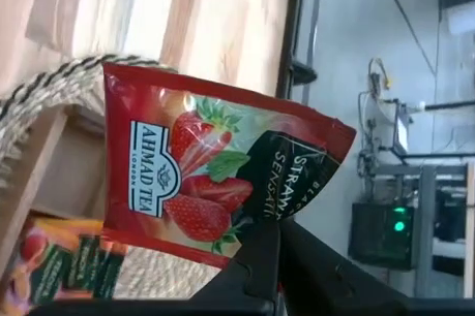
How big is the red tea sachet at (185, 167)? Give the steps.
Actual size ≈ 6.4 cm
Edge pixels: (107, 149), (313, 197)
Apparent size = sqrt((313 - 107)^2 + (197 - 149)^2) = 212 px
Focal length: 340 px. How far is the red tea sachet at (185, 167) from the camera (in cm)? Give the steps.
Depth = focal length * actual size / apparent size = 340 * 6.4 / 212 = 10.3 cm
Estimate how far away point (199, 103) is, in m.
0.10
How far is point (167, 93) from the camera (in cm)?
9.7
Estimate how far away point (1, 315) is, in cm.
22.8
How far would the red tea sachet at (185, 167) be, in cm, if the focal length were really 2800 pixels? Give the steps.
Depth = focal length * actual size / apparent size = 2800 * 6.4 / 212 = 84.5 cm
